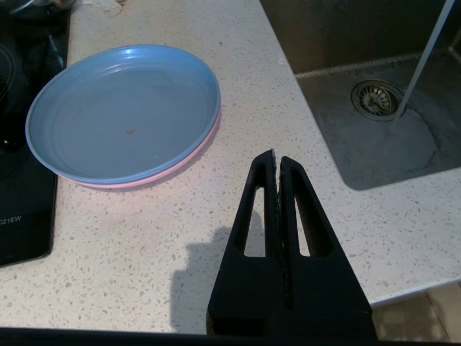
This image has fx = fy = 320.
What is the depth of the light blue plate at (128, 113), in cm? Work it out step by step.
Real span ≈ 18.9 cm
Opposite edges: (27, 140), (219, 90)
Span in the image = √((219 − 27)² + (140 − 90)²) = 198 px
Depth = focal length × real span ÷ span in the image = 320 × 18.9 ÷ 198 = 30.5 cm
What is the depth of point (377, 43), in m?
0.662
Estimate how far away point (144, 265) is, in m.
0.272
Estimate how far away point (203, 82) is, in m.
0.347
